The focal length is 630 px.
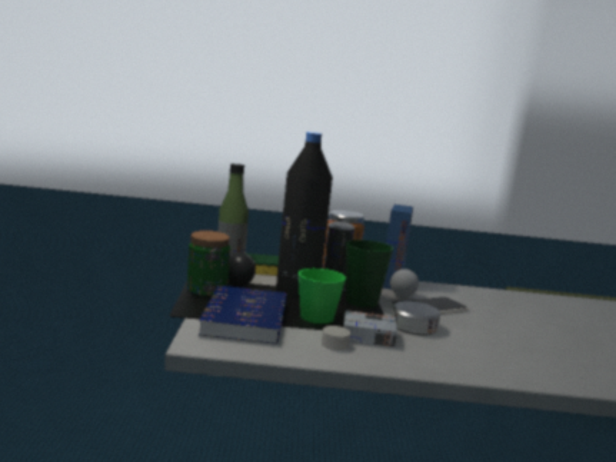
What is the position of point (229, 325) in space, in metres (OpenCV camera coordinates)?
(-0.123, 0.148, 0.978)

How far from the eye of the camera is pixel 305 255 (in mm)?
1190

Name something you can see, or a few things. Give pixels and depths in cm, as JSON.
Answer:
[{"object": "jar", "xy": [207, 262], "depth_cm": 114.3}, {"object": "cup", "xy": [366, 271], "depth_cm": 117.4}, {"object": "ball", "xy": [240, 269], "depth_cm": 121.0}, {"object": "box", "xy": [398, 239], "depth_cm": 131.4}]

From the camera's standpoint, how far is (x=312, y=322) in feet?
3.577

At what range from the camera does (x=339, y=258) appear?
1262 mm

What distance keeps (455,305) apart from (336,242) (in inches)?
10.41

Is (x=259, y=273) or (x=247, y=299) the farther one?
(x=259, y=273)

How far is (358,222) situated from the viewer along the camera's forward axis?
132.1 centimetres

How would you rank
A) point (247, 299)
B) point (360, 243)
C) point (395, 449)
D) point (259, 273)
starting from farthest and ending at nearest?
1. point (395, 449)
2. point (259, 273)
3. point (360, 243)
4. point (247, 299)

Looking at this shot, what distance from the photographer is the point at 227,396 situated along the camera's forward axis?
222.9cm

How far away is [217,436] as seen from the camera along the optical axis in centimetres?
196.3

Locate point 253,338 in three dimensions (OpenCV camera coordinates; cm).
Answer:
(-8.5, 16.8, 98.1)

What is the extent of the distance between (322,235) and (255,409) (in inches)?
45.63

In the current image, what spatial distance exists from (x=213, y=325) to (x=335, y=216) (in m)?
0.437

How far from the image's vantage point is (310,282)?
1.066 meters

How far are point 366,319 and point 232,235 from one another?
1.196 ft

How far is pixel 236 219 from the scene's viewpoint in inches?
50.09

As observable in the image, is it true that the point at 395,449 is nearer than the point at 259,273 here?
No
